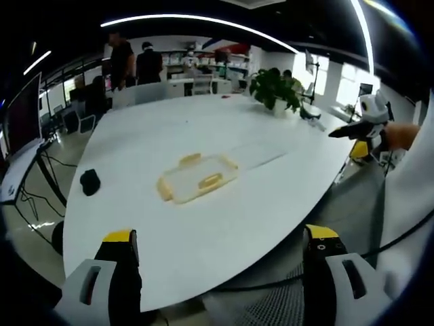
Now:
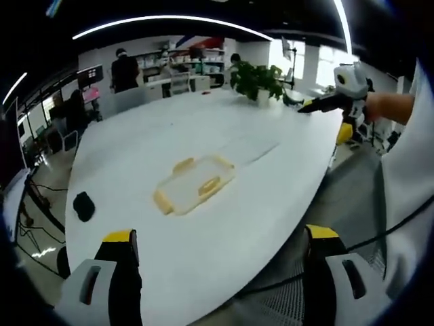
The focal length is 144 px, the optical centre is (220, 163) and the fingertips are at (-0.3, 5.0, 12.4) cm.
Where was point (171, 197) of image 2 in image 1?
[172, 186]
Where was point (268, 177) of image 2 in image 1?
[271, 182]
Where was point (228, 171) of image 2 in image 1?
[231, 171]
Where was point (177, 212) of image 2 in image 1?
[176, 201]
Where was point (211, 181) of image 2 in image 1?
[212, 177]
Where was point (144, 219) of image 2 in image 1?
[144, 204]
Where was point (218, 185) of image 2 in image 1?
[220, 182]
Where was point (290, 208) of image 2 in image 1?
[288, 214]
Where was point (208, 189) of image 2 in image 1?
[209, 183]
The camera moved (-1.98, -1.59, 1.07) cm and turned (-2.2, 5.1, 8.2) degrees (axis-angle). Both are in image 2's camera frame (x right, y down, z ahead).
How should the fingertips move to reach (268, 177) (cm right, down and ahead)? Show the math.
Match in image 1: (271, 182)
Lens distortion: small
Corrected for the turn = (271, 182) rotated by (2.2, -5.1, -8.2) degrees = (259, 170)
Shift in x = 259 - 268 = -9 px, too small to triangulate
Estimated depth ≈ 35.1 cm
Right of the camera ≈ 12.2 cm
Down from the camera ≈ 3.5 cm
From the fingertips = (right, down, depth) - fingertips = (12.2, 3.5, 35.1) - (-0.3, 5.0, 12.4) = (12.5, -1.5, 22.7) cm
Would the fingertips close on that exact spot? no
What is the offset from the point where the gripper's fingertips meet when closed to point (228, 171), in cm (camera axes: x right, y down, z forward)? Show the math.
Match in image 1: (231, 171)
Lens distortion: small
Corrected for the turn = (231, 171) rotated by (2.2, -5.1, -8.2) degrees = (219, 165)
Shift in x = 219 - 228 = -9 px, too small to triangulate
Estimated depth ≈ 36.8 cm
Right of the camera ≈ 1.9 cm
Down from the camera ≈ 2.0 cm
From the fingertips = (right, down, depth) - fingertips = (1.9, 2.0, 36.8) - (-0.3, 5.0, 12.4) = (2.2, -3.0, 24.4) cm
Would the fingertips close on that exact spot? no
